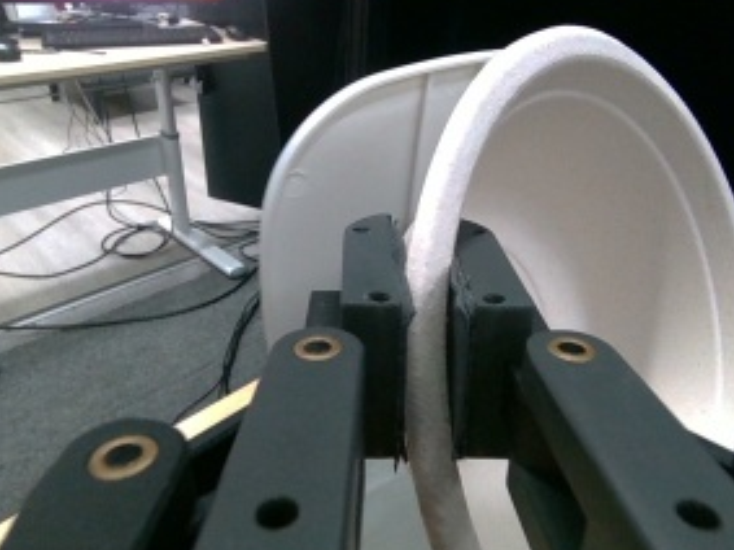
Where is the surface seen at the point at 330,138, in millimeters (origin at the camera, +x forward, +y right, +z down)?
(150, -10, -36)

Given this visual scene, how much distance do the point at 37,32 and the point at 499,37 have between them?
1.112 metres

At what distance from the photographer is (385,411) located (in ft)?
0.279

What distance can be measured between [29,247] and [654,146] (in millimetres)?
2195

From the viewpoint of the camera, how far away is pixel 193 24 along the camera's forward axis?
1626 mm

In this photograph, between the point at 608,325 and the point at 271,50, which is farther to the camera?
the point at 271,50

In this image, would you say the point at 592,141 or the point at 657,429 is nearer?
the point at 657,429

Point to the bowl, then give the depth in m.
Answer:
(618, 234), 0.189 m

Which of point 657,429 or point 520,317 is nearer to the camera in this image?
point 657,429

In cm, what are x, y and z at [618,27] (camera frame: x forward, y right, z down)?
(100.6, 45.7, -45.0)

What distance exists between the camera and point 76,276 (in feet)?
6.039

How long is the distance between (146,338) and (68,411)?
0.298 metres

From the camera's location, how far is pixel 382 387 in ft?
0.277

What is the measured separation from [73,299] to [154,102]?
1468mm

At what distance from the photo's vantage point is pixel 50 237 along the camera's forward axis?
2044 mm

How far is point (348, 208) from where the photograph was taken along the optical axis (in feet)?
0.524

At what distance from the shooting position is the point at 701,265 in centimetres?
18.7

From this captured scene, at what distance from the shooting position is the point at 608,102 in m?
0.165
